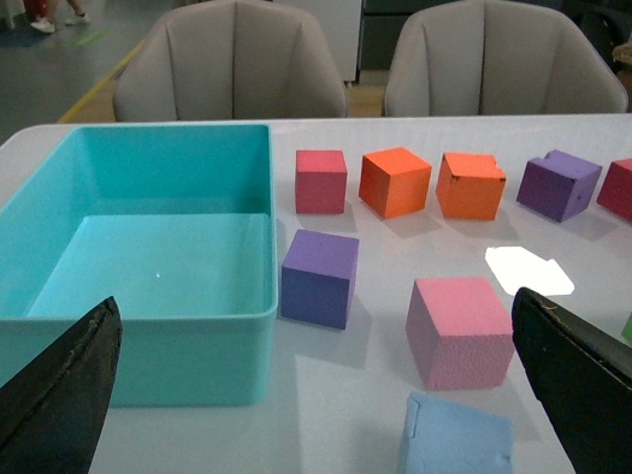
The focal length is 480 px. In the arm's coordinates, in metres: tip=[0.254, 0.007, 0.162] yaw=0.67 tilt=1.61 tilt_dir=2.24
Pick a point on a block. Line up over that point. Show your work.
Block: pixel (459, 323)
Where the gripper would land: below the image
Gap right in the image: about 0.141 m
Gap up in the image: about 0.182 m
Image right, in the arm's axes = (cos(yaw), sin(yaw)) = (cos(0.67), sin(0.67)) = (0.784, 0.621)
Image up, in the arm's axes = (-sin(yaw), cos(yaw)) = (-0.621, 0.784)
Move = gap right * image right + gap up * image up = 0.141 * (0.784, 0.621) + 0.182 * (-0.621, 0.784) = (-0.002, 0.230) m
New position = tip + move = (0.254, 0.007) + (-0.002, 0.230) = (0.252, 0.237) m
Length of the move = sqrt((-0.002)^2 + 0.230^2) = 0.230 m
Lined up already (within 0.02 m)? 0.230 >= 0.02, so no
